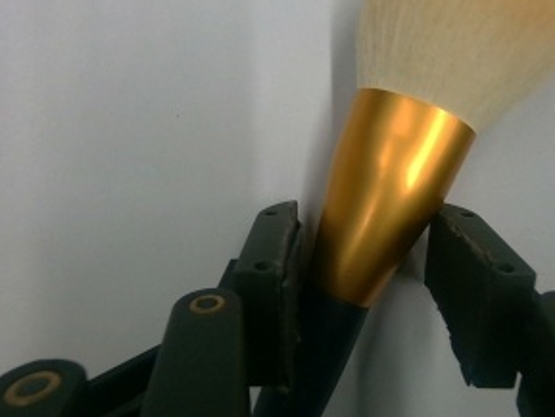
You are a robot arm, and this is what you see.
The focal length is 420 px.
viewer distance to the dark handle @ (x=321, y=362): 0.092 meters
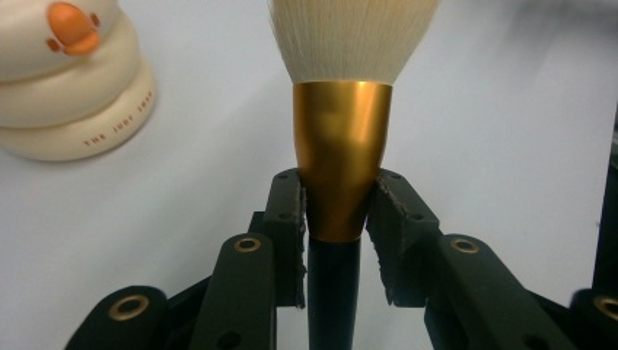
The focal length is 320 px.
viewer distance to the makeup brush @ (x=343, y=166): 0.089 meters
